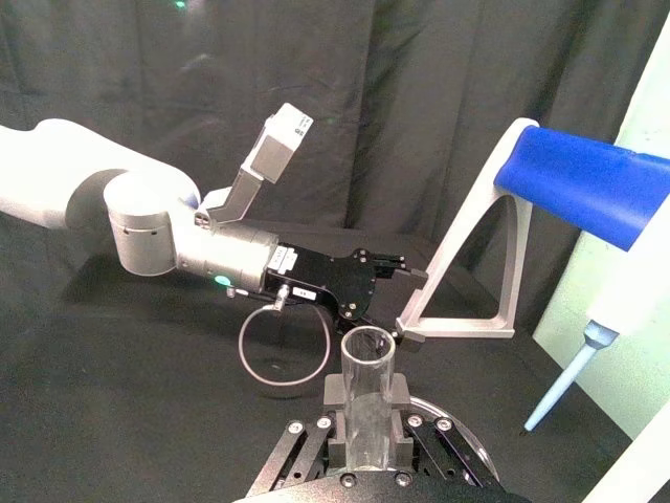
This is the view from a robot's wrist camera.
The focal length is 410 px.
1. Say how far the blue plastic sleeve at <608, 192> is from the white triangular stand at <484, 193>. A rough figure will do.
My estimate is 15 cm.
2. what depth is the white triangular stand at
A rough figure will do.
46 cm or so.
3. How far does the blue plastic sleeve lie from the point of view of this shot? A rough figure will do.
That's 32 cm.
